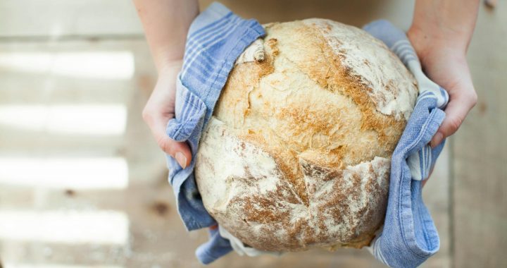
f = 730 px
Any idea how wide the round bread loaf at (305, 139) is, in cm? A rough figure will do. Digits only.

24

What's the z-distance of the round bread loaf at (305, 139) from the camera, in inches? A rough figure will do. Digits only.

28

